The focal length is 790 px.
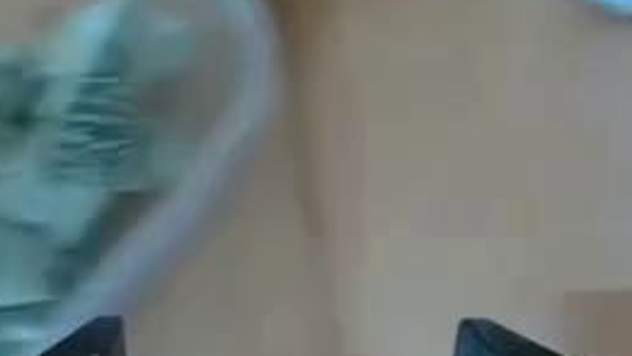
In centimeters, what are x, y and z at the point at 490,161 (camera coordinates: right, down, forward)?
(4.5, -0.4, 21.4)

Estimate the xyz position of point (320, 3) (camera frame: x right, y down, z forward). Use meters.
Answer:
(0.000, -0.049, 0.226)

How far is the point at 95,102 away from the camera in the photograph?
0.179 m

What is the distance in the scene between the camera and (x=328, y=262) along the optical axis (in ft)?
0.664

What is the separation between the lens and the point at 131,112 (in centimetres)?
18.7

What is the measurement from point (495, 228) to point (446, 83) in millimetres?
42

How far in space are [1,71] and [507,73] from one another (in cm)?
13.3

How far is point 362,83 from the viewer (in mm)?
219

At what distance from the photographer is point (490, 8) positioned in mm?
228

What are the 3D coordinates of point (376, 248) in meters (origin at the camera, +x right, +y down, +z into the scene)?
(0.015, 0.018, 0.204)

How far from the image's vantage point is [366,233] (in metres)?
0.205

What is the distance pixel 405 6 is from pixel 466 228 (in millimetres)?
66

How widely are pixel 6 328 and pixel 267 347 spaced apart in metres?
0.064

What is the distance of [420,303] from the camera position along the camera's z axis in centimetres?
20.0

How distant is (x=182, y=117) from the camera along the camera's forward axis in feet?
0.695

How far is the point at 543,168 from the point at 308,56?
0.227 ft

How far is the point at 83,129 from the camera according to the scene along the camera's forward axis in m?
0.175

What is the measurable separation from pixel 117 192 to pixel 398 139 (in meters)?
0.077

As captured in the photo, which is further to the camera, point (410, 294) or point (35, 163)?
point (410, 294)
